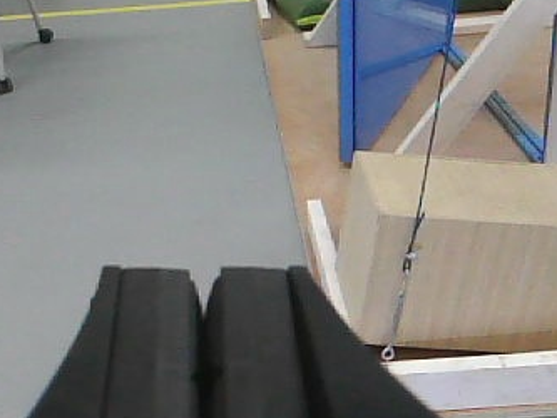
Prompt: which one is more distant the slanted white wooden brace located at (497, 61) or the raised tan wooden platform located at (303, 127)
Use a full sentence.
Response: From the camera's viewpoint, the farther of the slanted white wooden brace located at (497, 61) and the raised tan wooden platform located at (303, 127) is the raised tan wooden platform.

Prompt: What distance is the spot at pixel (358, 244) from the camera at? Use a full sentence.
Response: From the lens, the spot at pixel (358, 244) is about 143 centimeters away.

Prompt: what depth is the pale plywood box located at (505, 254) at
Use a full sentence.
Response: The z-distance from the camera to the pale plywood box located at (505, 254) is 136 centimeters.

